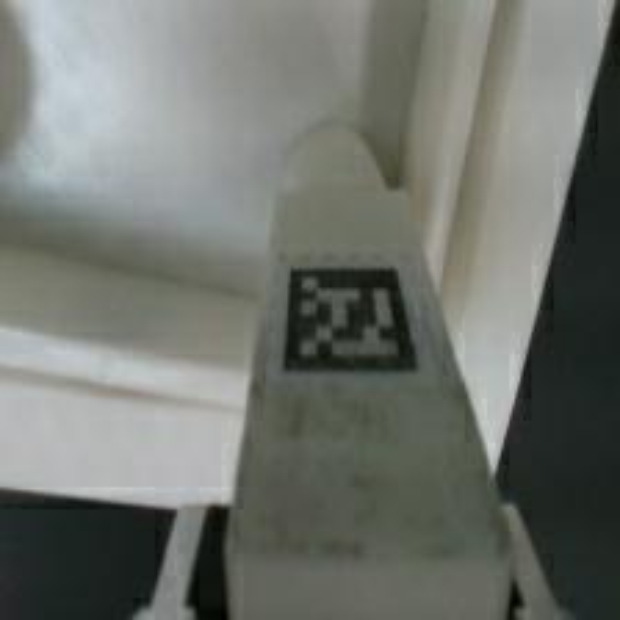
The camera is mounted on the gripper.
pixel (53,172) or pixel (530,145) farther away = Pixel (53,172).
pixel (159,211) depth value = 13.3 centimetres.
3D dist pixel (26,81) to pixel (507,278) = 13.4 centimetres.
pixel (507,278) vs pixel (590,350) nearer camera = Pixel (507,278).
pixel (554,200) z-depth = 10.7 centimetres.
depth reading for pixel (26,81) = 12.2 centimetres.
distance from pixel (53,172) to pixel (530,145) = 12.9 centimetres.
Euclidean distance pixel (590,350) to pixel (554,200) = 6.8 centimetres.
